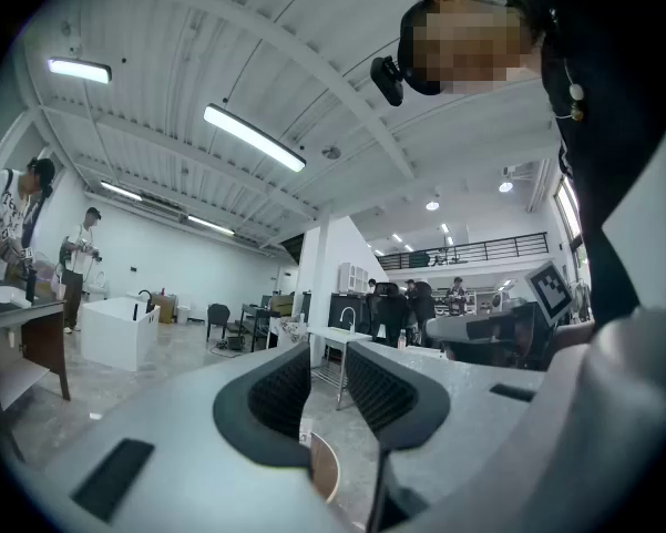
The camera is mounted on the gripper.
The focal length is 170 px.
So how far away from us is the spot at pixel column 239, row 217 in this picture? It's 145.4 in away.
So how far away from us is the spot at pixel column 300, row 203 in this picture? It's 116.2 in away.
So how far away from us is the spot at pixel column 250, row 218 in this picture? It's 152.4 in away.
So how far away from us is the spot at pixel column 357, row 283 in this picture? It's 176.9 in away.
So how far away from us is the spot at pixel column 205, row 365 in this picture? It's 69.2 in away.
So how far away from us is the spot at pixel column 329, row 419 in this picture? It's 51.1 in away.
